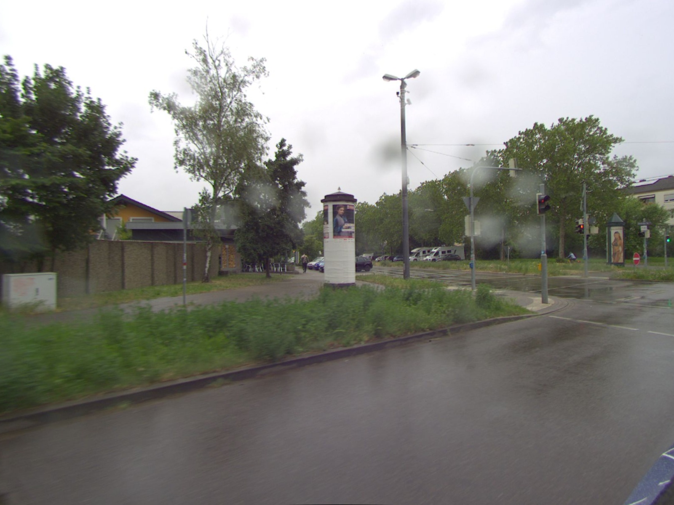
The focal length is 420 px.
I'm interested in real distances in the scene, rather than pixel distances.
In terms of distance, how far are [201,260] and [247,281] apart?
4813 mm

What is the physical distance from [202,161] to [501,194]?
43281mm

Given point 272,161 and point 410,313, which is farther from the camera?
point 272,161

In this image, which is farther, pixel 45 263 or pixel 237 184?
pixel 237 184

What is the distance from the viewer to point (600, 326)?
802cm

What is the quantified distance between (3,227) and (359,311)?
14.4 metres

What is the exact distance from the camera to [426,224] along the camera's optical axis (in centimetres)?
7684

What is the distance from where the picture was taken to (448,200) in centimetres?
7211

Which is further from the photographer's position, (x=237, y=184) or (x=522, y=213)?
(x=522, y=213)

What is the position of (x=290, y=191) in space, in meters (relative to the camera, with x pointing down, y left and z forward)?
(-3.75, 2.92, 26.55)

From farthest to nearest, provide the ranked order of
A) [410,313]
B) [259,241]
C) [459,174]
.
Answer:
[459,174] → [259,241] → [410,313]

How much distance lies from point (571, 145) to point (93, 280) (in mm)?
43155

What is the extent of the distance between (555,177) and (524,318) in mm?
41419

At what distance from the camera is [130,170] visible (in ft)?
51.8

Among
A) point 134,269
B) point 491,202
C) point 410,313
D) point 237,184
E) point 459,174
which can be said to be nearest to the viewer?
point 410,313

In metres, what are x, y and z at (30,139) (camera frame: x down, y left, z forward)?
(-3.41, 9.59, 13.16)

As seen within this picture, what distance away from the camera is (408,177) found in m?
22.0

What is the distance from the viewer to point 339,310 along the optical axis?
7084 mm

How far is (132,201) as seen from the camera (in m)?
40.2

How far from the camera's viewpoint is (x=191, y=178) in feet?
71.9

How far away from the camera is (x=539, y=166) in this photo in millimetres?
46445

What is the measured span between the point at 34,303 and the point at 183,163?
12018 mm

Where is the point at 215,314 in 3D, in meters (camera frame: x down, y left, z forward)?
(0.94, 1.90, 6.59)
